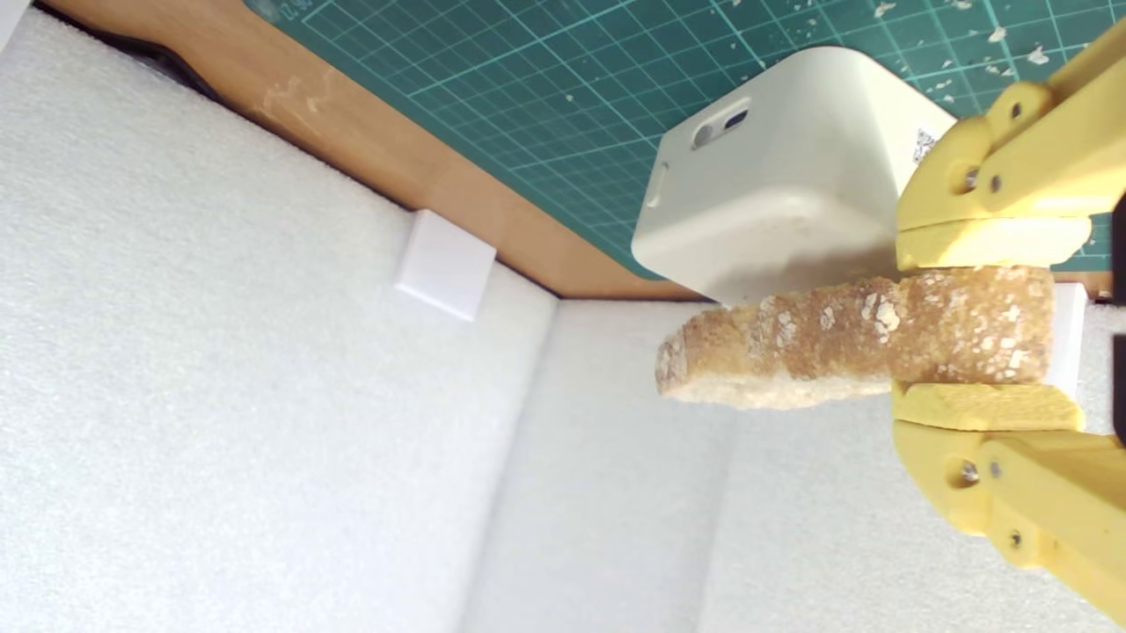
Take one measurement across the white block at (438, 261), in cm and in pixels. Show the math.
Physical size: about 7.7 cm
Endpoints: (406, 246), (485, 283)
Apparent size = sqrt((485 - 406)^2 + (283 - 246)^2) = 87 px
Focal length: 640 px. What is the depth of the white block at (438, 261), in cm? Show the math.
Distance = focal length * physical size / apparent size = 640 * 7.7 / 87 = 56.6 cm
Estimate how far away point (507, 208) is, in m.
0.47
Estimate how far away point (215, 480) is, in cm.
43.1
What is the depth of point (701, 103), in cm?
27.9
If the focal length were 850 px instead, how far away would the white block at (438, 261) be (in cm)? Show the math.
Distance = focal length * physical size / apparent size = 850 * 7.7 / 87 = 75.2 cm
